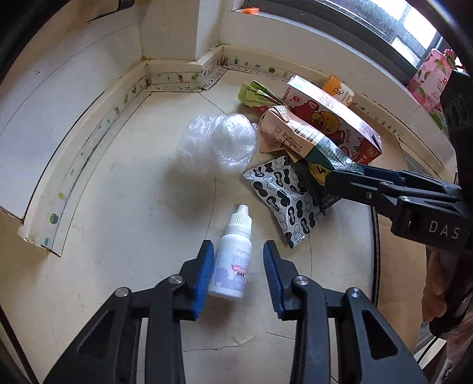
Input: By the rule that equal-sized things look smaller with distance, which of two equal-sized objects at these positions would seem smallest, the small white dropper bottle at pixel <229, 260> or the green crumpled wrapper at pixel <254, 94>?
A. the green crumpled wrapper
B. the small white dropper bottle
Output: A
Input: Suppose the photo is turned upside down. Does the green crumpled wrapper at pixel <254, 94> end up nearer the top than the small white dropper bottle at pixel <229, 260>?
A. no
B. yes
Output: A
